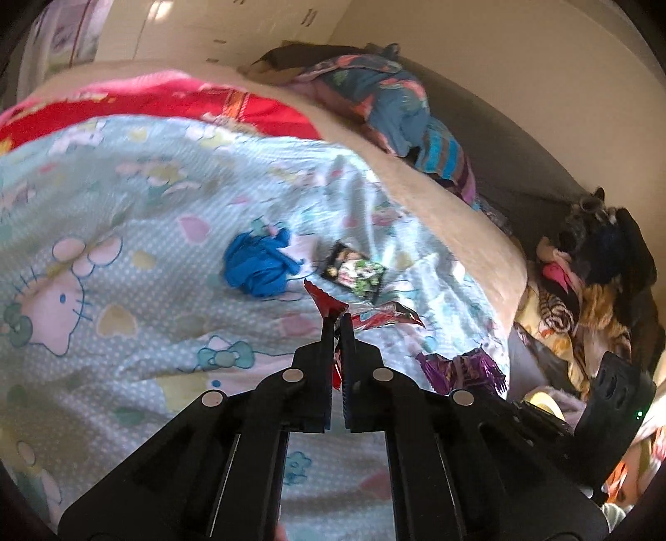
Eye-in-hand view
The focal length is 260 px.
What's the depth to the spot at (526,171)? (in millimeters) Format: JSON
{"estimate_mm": 1160}
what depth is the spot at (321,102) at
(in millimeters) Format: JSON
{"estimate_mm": 1226}
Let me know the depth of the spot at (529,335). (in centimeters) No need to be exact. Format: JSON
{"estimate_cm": 83}
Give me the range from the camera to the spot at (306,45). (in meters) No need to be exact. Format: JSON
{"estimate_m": 1.08}
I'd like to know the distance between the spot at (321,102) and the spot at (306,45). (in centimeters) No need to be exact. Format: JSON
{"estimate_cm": 40}
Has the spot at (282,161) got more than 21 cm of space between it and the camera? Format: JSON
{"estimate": true}
